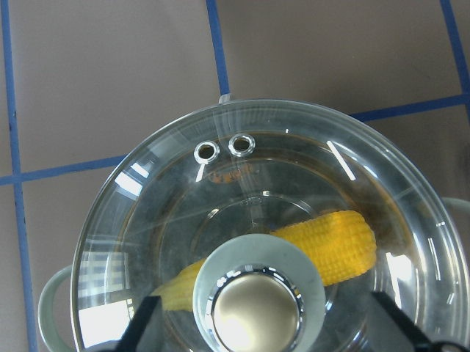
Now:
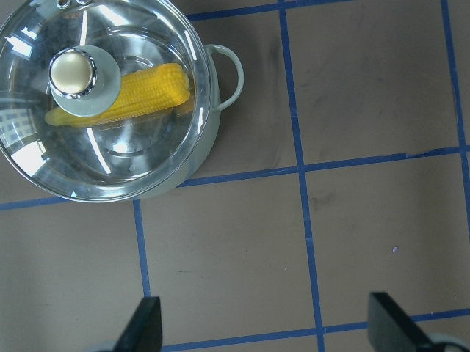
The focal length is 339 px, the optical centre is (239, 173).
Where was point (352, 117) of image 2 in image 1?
out of view
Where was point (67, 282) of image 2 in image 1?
out of view
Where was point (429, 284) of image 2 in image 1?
out of view
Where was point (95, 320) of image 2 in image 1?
out of view
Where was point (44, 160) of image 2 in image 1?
out of view
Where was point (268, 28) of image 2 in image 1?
[452, 131]
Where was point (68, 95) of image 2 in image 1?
out of view
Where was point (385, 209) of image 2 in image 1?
out of view
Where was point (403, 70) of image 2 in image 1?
out of view
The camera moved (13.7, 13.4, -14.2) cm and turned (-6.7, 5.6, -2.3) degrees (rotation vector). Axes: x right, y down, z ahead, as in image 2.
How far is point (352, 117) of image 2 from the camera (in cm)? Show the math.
Match in image 1: out of view, so can't triangulate
Depth by eye ≈ 48.8 cm
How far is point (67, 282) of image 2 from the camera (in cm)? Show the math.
Match in image 1: out of view, so can't triangulate
Depth by eye ≈ 49.5 cm
